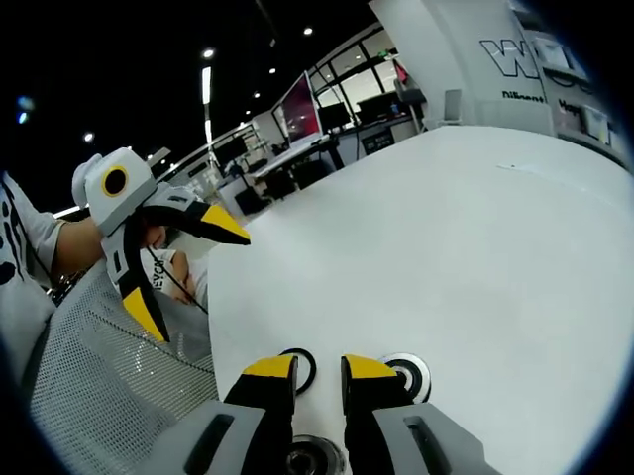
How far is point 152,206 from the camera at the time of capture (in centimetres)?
15.7

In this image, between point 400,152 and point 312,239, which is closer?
point 312,239

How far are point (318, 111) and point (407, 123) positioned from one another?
1.862m

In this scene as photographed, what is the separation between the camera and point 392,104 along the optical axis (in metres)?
1.917

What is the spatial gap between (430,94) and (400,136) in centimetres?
62.6

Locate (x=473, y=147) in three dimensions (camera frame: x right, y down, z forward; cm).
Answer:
(41.9, -28.4, 40.5)

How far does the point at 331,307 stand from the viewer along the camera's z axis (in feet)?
0.653

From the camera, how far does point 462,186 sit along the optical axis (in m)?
0.274

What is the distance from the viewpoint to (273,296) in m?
0.248

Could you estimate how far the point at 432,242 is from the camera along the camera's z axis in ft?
0.685

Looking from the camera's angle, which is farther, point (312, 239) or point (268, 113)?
point (268, 113)

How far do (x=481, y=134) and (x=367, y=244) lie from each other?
718 millimetres

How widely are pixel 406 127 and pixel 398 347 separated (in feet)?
7.770

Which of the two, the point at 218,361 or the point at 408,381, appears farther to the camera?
the point at 218,361

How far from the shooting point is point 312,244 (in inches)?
12.19

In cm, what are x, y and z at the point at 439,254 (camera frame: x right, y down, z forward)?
(12.4, 0.3, 19.2)

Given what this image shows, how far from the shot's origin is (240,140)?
112.94 inches

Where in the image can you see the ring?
(299, 363)
